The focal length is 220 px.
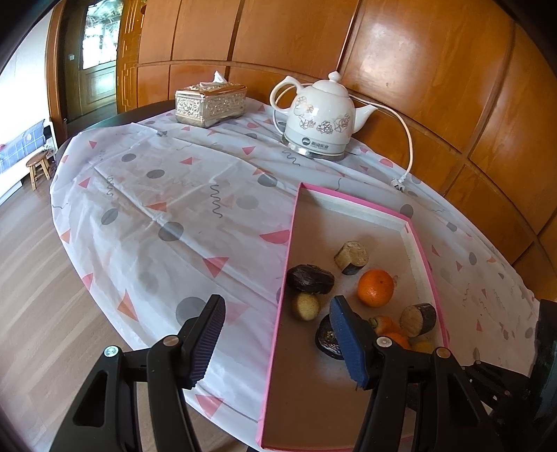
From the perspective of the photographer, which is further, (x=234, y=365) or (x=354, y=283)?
(x=354, y=283)

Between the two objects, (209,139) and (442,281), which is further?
(209,139)

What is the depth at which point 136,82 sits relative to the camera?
846mm

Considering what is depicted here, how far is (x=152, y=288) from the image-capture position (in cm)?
17.2

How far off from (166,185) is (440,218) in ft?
1.69

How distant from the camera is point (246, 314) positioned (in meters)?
0.17

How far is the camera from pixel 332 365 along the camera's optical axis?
5.96 inches

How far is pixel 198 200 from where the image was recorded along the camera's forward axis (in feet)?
0.89

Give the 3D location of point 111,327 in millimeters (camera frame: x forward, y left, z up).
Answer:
(152, 174, -101)

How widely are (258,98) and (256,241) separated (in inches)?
22.42

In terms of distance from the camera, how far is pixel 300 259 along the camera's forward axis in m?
0.23

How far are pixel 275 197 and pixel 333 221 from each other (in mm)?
88

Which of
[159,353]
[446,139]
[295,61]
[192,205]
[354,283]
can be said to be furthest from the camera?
[295,61]

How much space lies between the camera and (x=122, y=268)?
18.0cm

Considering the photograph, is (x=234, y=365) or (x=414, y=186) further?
(x=414, y=186)

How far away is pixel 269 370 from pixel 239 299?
0.255 ft

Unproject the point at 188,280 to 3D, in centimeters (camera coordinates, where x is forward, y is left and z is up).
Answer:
(18.6, 8.5, -5.1)

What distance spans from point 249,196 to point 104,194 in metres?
0.23

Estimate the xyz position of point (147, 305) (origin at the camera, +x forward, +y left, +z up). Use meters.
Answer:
(0.163, 0.123, -0.072)

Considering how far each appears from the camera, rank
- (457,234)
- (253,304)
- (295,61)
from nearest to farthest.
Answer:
(253,304), (457,234), (295,61)

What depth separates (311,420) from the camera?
0.11 meters

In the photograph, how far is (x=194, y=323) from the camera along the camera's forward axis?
0.08 metres
